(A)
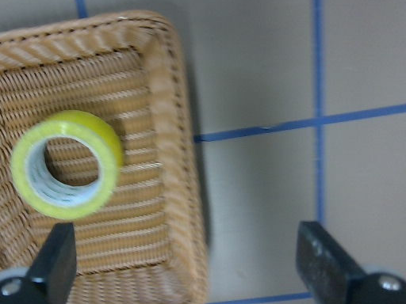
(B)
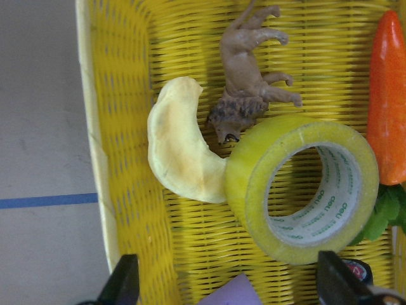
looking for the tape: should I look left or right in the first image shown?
Left.
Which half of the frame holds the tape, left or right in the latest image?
Right.
